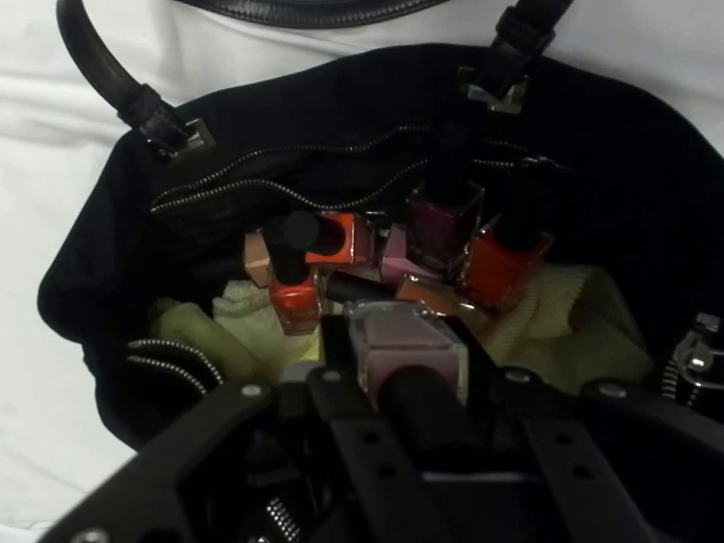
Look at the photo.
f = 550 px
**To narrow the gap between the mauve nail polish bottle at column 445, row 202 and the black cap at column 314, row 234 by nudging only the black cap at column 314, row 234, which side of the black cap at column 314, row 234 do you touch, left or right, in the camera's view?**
Left

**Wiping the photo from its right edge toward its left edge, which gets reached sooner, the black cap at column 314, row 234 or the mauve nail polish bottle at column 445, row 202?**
The mauve nail polish bottle

